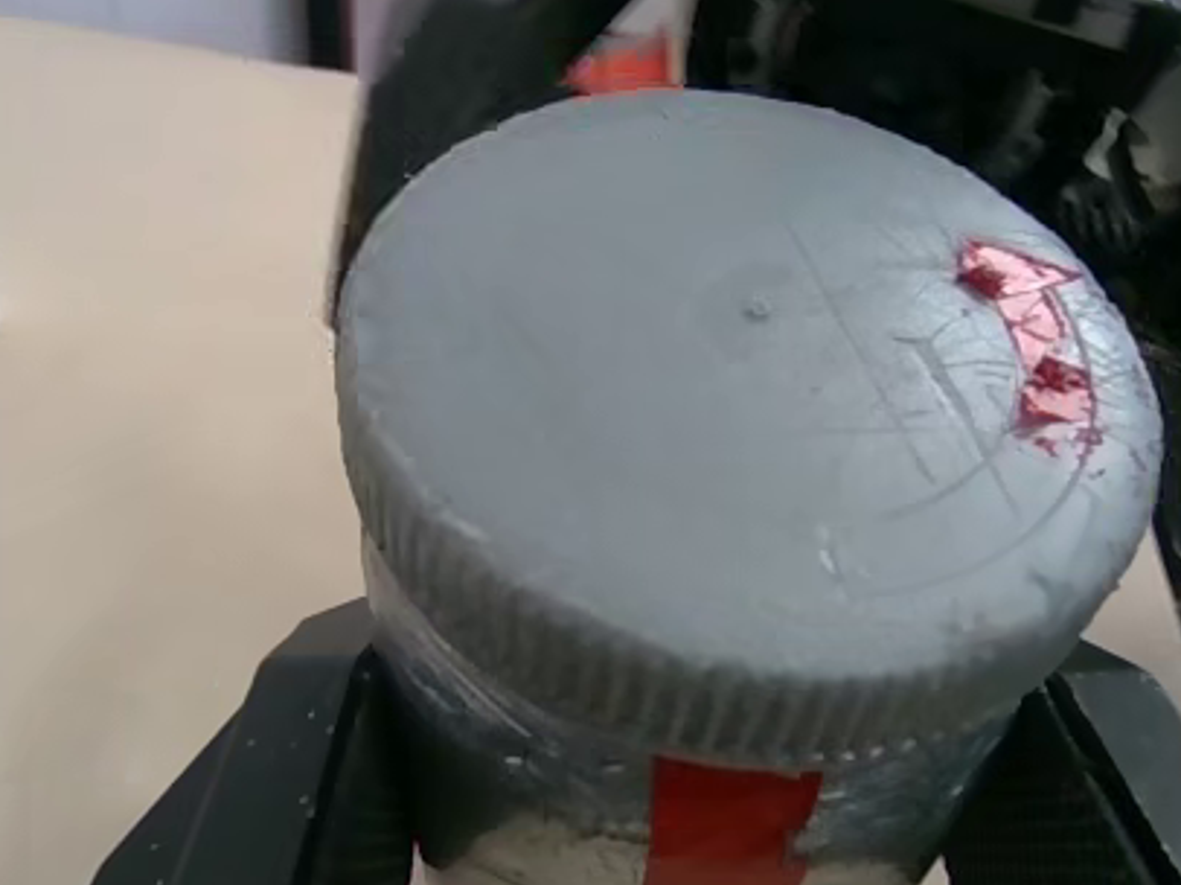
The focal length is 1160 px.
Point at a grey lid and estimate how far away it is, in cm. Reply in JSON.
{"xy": [702, 464], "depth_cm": 6.2}
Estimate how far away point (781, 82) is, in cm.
13.6
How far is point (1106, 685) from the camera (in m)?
0.074
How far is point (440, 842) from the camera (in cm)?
8.1
